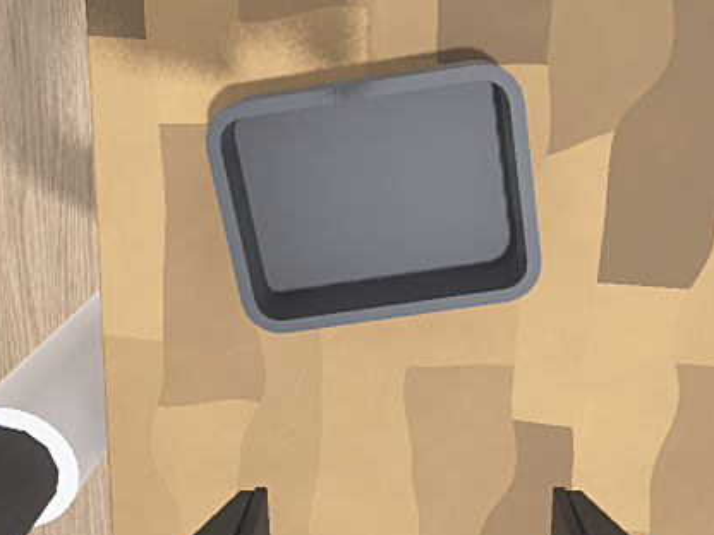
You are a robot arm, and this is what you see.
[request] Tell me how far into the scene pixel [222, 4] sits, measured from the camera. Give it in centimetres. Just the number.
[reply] 41
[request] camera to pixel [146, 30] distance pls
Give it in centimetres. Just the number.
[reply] 42
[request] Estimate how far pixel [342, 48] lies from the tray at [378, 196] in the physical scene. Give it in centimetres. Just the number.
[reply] 9
